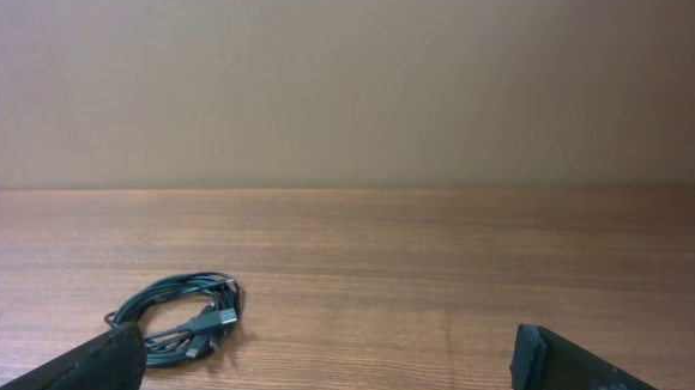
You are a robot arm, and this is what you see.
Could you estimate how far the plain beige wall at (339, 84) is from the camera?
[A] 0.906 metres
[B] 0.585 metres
B
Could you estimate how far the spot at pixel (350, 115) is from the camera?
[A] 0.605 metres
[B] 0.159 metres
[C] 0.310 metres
A
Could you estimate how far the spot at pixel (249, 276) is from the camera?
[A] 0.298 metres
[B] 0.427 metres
B
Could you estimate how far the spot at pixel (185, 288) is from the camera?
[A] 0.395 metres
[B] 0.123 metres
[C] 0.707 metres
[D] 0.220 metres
A
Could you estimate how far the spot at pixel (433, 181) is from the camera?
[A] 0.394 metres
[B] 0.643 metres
B
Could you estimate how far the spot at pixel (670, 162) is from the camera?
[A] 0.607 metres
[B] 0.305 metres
A
